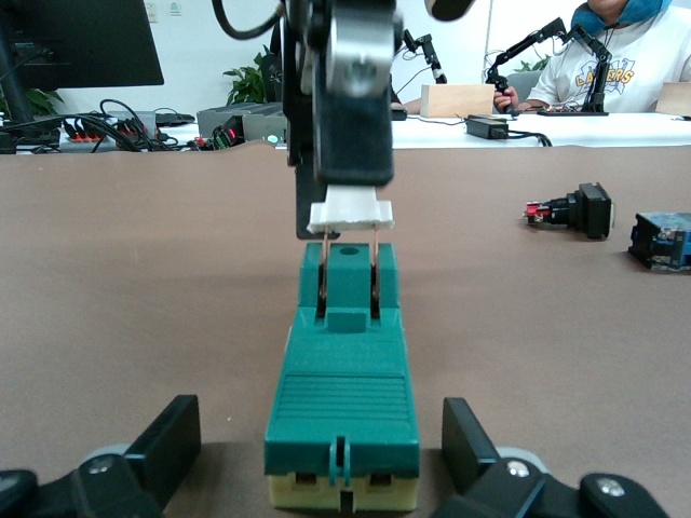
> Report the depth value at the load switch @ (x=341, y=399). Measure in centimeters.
12.8 cm
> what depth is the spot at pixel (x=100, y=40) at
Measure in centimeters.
91.6 cm
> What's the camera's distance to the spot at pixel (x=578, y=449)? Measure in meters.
0.147 m
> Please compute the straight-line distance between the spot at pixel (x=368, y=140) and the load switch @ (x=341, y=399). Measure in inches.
3.9 in
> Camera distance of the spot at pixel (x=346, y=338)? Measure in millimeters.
155 mm
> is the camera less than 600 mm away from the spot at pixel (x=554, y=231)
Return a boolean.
true
